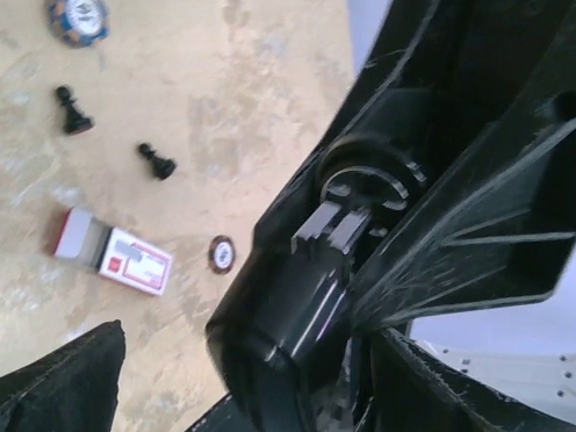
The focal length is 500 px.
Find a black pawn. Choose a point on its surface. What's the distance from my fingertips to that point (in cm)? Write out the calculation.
Where the fingertips would meet: at (246, 333), depth ≈ 14.8 cm
Black pawn: at (79, 122), depth ≈ 34.6 cm
Ahead = object depth - fingertip depth = 34.6 - 14.8 = 19.8 cm
Right of the fingertips ≈ -12.7 cm
Down from the fingertips ≈ -11.4 cm
Distance = sqrt(ahead^2 + right^2 + down^2) = sqrt(19.8^2 + (-12.7)^2 + (-11.4)^2) = 26.1 cm
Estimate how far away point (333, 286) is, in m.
0.122
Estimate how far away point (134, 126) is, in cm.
40.7
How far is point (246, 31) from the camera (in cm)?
52.9
